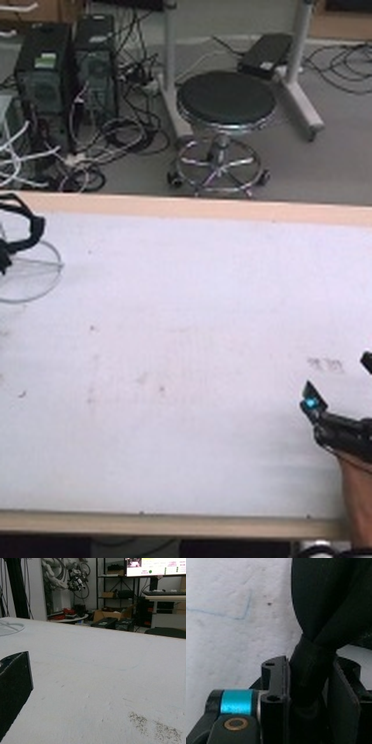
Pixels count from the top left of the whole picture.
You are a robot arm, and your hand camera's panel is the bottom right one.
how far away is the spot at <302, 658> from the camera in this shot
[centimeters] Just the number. 9.1
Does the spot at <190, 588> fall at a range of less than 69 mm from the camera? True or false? false
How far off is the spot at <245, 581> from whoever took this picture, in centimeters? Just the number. 12.2
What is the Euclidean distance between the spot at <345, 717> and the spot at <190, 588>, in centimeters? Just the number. 9.0
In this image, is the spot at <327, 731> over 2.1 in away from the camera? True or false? true
